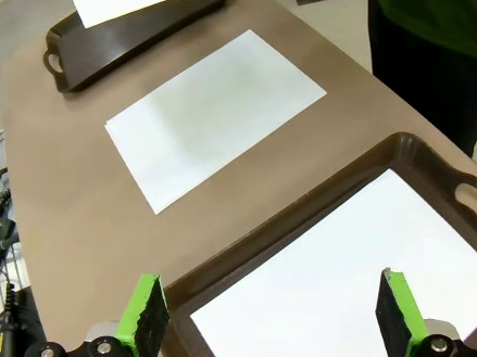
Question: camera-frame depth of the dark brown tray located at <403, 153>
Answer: 46.8 centimeters

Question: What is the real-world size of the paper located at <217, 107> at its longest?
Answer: 29.7 centimeters

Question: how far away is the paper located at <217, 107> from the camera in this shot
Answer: 58.5 centimeters

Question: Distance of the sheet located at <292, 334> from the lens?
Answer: 38.8 centimeters

